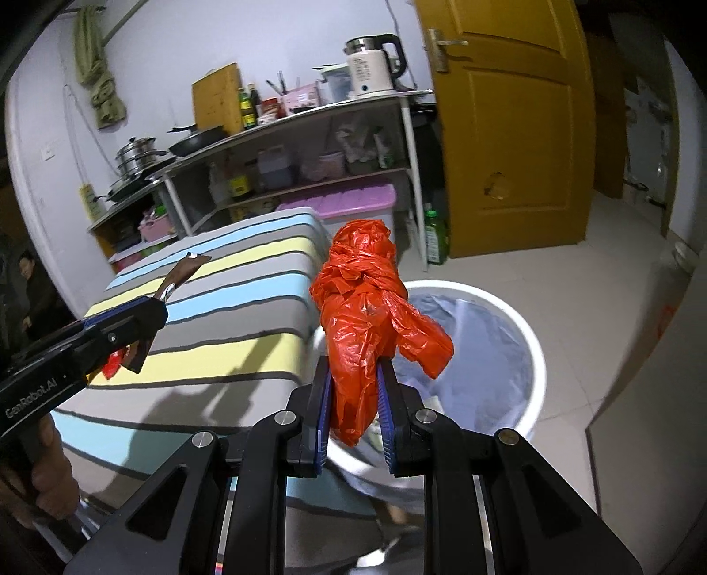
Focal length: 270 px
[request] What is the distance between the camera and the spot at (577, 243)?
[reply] Estimated at 42.1 inches.
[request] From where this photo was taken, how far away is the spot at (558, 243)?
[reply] 42.1 inches or so.
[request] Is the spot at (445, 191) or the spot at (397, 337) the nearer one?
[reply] It looks like the spot at (397, 337) is nearer.
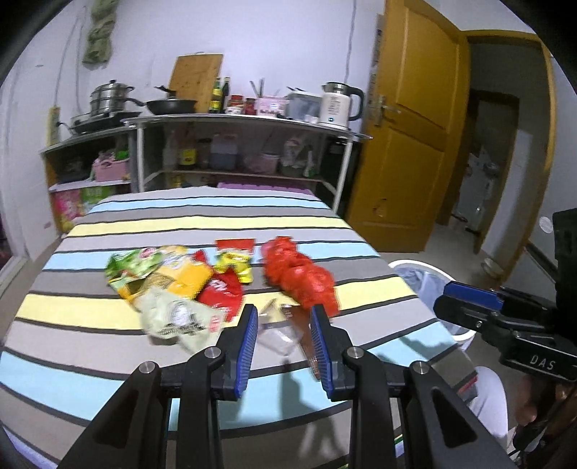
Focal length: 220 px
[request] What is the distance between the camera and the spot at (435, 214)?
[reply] Estimated at 55.7 inches.
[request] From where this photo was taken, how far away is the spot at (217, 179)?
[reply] 49.5 inches or so.
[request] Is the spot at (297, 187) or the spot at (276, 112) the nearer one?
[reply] It looks like the spot at (276, 112) is nearer.
